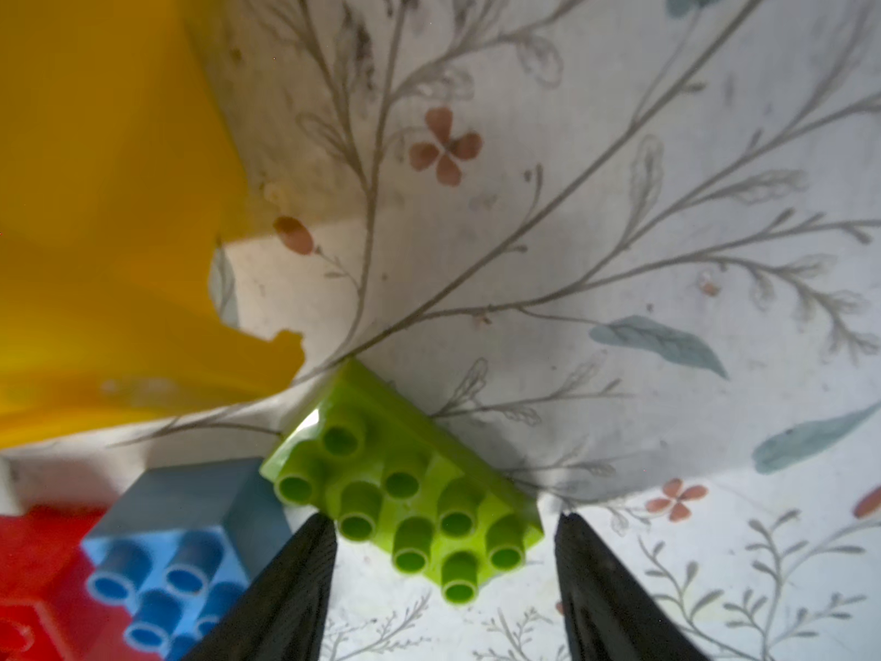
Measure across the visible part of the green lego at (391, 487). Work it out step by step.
Real size ≈ 5.8 cm
Edges: (302, 417), (501, 573)
Size in the image = sqrt((501 - 302)^2 + (573 - 417)^2) = 253 px
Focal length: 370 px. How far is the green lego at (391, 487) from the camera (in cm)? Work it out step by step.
Depth = focal length * real size / size in the image = 370 * 5.8 / 253 = 8.5 cm
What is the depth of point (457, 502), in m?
0.081
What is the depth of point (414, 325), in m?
0.081
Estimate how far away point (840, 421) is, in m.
0.092
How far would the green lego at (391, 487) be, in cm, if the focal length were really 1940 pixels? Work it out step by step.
Depth = focal length * real size / size in the image = 1940 * 5.8 / 253 = 44.5 cm
